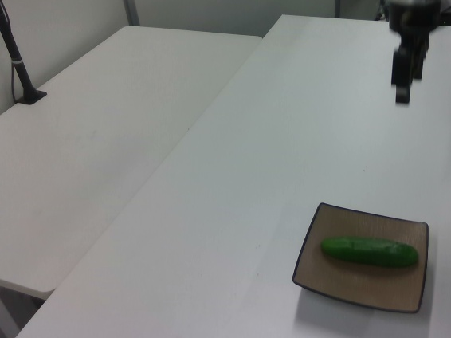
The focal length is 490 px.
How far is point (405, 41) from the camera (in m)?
0.751
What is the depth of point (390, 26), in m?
0.763
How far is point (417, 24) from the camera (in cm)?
73.0
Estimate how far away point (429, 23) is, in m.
0.732
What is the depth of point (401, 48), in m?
0.757
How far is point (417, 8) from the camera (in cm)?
72.2
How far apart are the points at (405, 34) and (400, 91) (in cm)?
9.1
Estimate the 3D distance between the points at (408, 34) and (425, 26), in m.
0.027
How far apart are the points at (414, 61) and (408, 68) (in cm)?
3.8
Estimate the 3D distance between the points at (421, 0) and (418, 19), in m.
0.032
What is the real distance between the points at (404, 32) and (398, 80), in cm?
7.4
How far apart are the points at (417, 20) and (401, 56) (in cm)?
5.6
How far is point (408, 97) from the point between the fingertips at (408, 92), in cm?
5.3
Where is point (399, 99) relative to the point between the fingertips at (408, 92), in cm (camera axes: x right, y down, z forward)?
-2.9, 1.7, -4.7
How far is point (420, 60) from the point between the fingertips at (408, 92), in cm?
6.0
